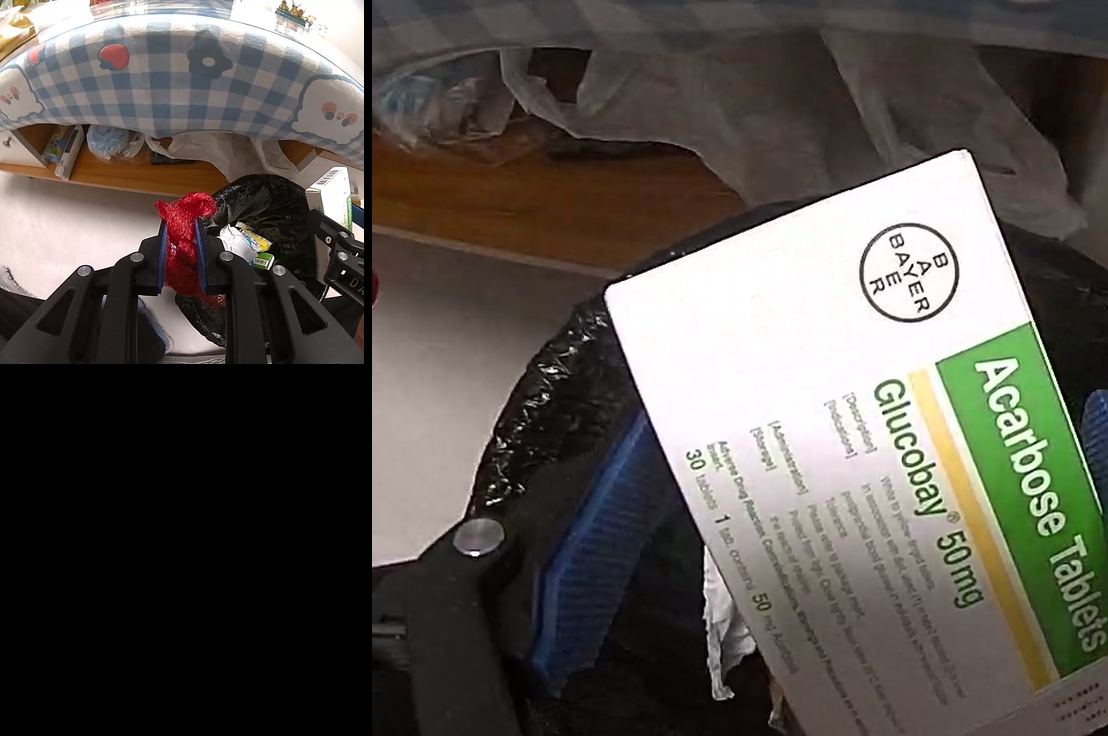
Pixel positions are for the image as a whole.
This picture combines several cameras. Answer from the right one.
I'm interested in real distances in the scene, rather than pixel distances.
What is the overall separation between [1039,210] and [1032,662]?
16.6cm

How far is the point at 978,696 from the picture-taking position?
0.105 m

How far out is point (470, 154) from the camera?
15.78 inches

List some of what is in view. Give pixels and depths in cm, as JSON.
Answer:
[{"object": "flat white-and-green cardboard tablet box", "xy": [869, 460], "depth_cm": 10.5}]

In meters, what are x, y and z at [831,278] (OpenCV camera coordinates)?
(0.014, -0.013, 0.105)

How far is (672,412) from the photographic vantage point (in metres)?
0.108

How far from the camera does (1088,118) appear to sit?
0.658 feet

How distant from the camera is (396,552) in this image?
55.8 centimetres

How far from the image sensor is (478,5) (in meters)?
0.147

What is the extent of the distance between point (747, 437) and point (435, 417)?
53.5cm

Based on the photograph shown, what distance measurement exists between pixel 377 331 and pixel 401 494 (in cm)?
15.1

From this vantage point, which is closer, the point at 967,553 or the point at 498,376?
the point at 967,553

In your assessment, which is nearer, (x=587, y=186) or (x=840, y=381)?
(x=840, y=381)

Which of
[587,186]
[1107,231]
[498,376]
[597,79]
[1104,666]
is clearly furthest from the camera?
[498,376]

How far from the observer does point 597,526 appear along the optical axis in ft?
0.306

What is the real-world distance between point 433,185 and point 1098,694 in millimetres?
439

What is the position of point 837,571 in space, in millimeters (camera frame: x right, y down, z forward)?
(14, 32, 106)

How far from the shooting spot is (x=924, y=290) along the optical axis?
0.104 m
